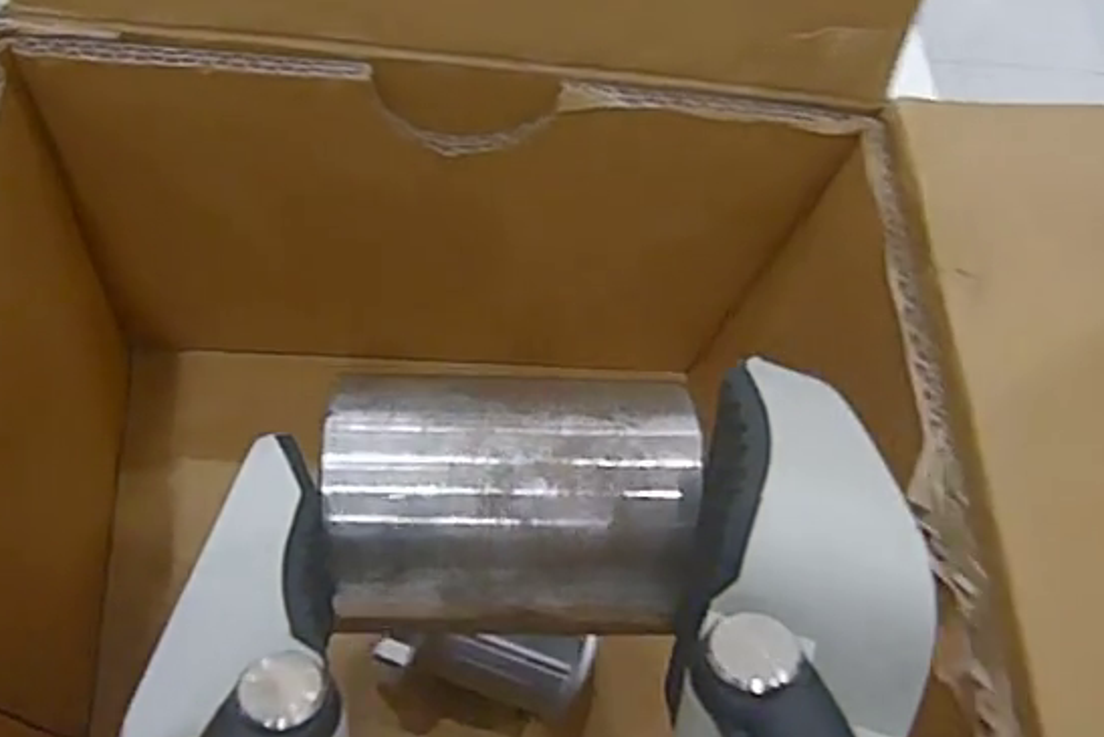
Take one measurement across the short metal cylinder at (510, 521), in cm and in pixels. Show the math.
Real size ≈ 3.3 cm
Opposite edges: (509, 634), (512, 373)
Size in the image = √((512 − 509)² + (634 − 373)²) = 261 px
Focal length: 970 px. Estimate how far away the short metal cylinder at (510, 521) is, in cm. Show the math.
Distance = focal length × real size ÷ size in the image = 970 × 3.3 ÷ 261 = 12.3 cm
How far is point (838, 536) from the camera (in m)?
0.095
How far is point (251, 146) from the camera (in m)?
0.253
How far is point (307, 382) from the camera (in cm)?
36.1
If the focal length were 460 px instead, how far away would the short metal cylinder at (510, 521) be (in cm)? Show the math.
Distance = focal length × real size ÷ size in the image = 460 × 3.3 ÷ 261 = 5.8 cm
